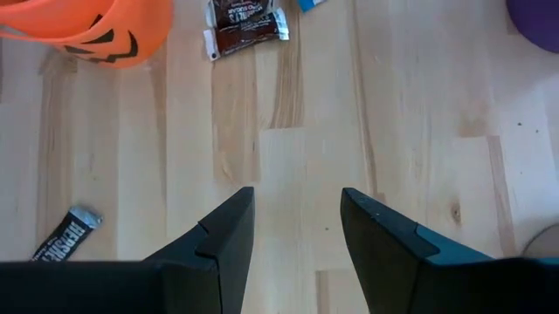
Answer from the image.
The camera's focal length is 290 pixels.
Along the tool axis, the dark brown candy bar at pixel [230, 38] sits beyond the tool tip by 19.3 centimeters.
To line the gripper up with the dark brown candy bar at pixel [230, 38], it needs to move 5.6 centimeters left.
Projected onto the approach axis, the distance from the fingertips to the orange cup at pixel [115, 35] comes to 14.3 centimeters.
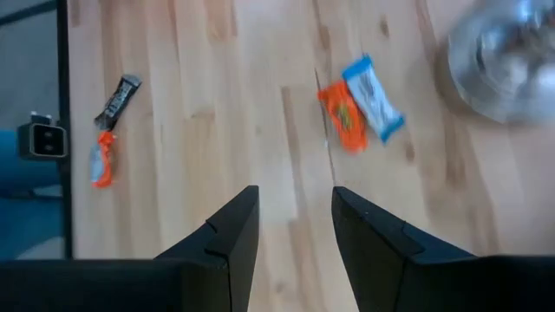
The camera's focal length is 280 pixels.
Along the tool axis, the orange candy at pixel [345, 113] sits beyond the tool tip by 19.9 centimeters.
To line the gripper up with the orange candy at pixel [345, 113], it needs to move 6.2 centimeters right.
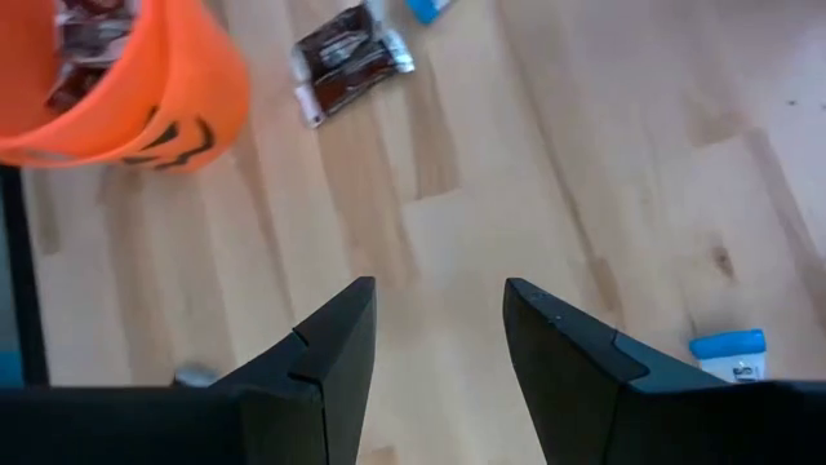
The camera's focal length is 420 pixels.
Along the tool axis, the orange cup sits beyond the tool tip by 12.4 centimeters.
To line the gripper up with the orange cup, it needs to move 14.0 centimeters left.
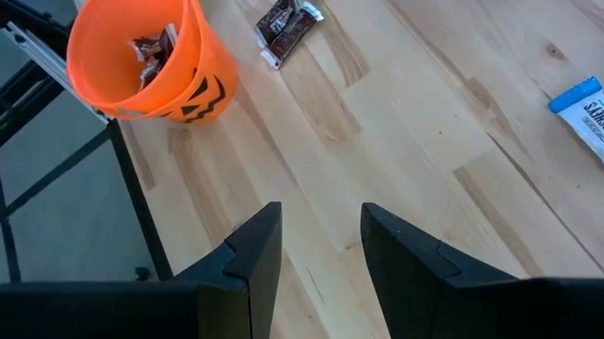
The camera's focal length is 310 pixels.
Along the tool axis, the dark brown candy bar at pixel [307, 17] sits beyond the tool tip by 28.1 centimeters.
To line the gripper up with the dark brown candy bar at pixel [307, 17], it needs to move 0.4 centimeters left.
